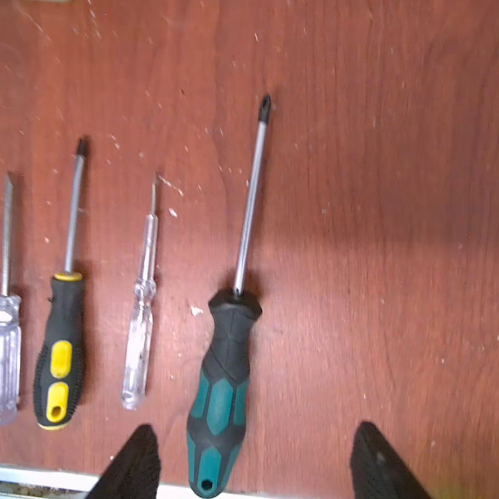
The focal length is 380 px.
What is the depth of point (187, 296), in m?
0.225
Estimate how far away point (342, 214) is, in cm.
21.1
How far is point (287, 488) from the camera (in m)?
0.231
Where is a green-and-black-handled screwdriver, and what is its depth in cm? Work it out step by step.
Pixel: (225, 367)
Edges: (204, 497), (271, 99)
Size in pixels = √((271 - 204)² + (497 - 99)²) = 404 px
Real size ≈ 20.4 cm
Depth = focal length · real size / size in pixels = 380 · 20.4 / 404 = 19.2 cm
